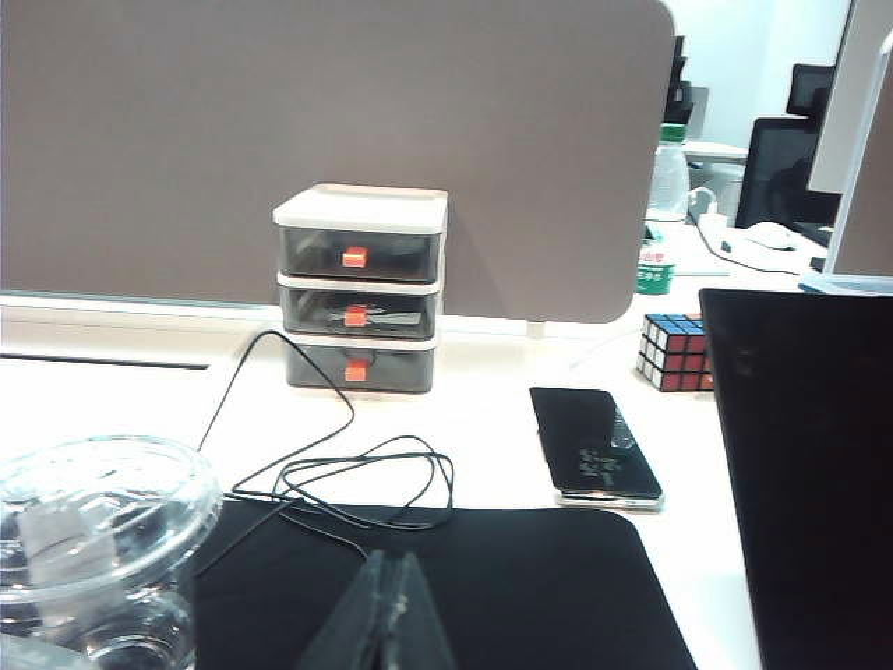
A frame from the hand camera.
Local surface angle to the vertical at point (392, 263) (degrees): 2 deg
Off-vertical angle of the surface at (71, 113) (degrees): 2 deg
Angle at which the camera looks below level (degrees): 22 deg
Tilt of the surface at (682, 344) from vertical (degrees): 4 deg
